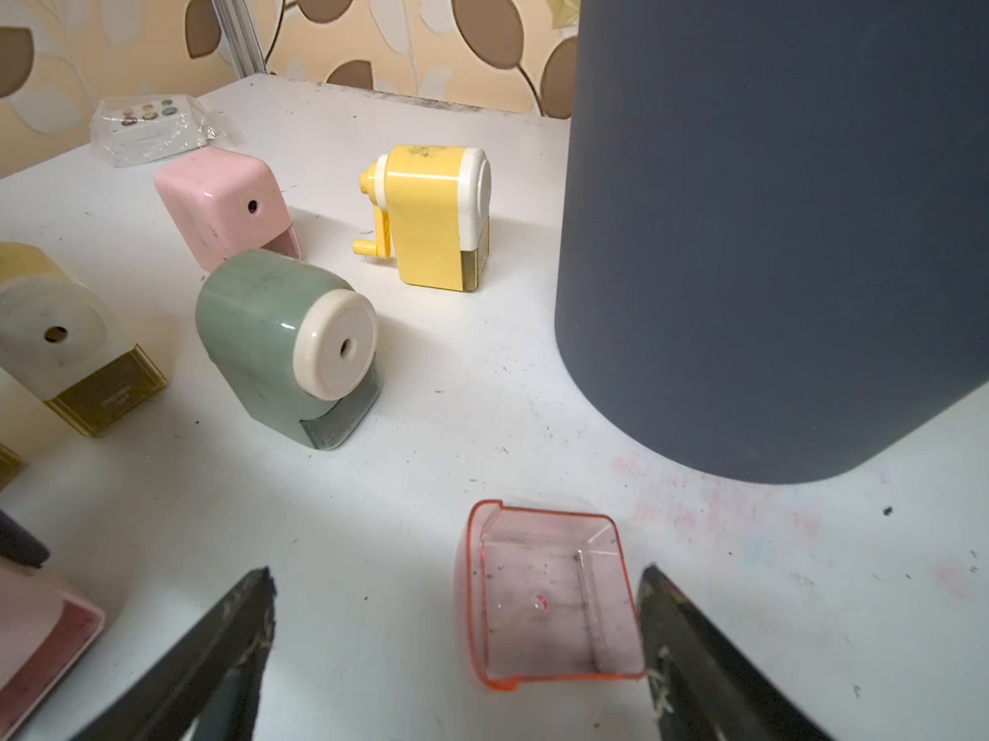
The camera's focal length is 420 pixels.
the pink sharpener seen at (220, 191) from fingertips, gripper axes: 0.155 metres left / 0.061 metres up / 0.223 metres forward
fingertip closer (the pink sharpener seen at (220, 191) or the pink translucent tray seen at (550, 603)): The pink translucent tray
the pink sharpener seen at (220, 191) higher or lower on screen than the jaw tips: Higher
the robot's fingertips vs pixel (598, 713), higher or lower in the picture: Higher
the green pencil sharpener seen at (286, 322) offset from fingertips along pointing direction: 0.102 metres
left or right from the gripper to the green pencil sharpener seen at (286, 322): Left
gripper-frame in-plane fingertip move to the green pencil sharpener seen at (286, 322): 0.073 metres left / 0.024 metres up
